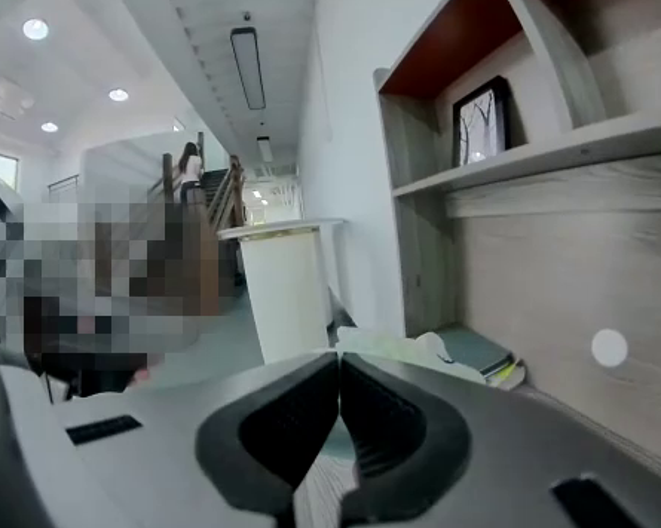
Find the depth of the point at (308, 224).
Roughly 758 mm from the viewpoint.
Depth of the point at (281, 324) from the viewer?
That's 837 mm.
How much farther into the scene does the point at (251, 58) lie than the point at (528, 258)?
The point at (251, 58) is 1149 mm farther back.
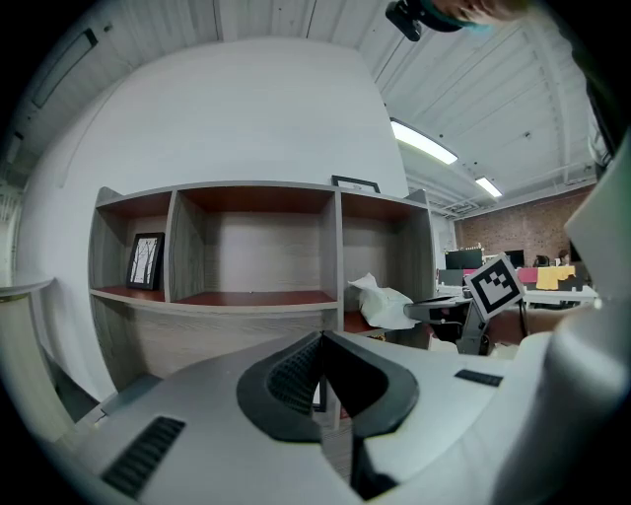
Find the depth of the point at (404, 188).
Roughly 468 mm from the viewpoint.
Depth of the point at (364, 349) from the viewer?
That's 75 mm.
